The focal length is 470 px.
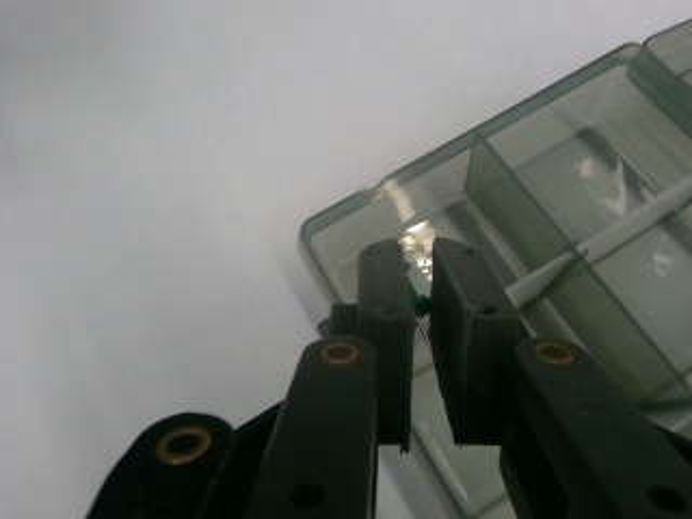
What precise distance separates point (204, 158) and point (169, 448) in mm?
162

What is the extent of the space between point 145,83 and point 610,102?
0.664ft

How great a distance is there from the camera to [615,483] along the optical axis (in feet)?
0.151

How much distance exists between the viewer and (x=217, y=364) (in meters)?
0.170

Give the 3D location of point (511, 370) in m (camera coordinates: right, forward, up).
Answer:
(0.025, 0.070, -0.017)

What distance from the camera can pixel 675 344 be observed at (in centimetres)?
15.1

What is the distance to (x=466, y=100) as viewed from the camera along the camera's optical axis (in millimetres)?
197

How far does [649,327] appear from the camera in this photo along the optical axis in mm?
154

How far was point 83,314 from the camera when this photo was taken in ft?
0.604

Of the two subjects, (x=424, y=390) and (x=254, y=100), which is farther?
(x=254, y=100)

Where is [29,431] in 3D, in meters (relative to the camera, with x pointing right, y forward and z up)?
(-0.112, 0.170, -0.061)

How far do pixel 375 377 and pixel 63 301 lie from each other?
0.165 meters

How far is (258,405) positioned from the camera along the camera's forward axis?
163 mm

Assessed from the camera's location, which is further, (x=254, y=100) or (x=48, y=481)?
(x=254, y=100)

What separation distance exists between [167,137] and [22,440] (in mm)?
129

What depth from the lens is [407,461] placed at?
5.90 inches
